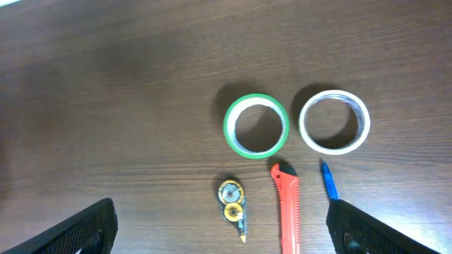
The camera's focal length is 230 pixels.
Q1. fingertips to the orange utility knife under 100 mm? Write 1 for yes and 0 for no.
A1. 0

Q2. Quick one: depth of the green tape roll seen at (255, 99), in millimeters?
A2. 321 mm.

Q3. Measure how far the blue pen is from the gripper's fingertips. [millimeters]
A3. 282 mm.

Q4. How long is a straight line from the fingertips to the white tape roll seen at (337, 94), in millimeters?
A4. 289 mm.

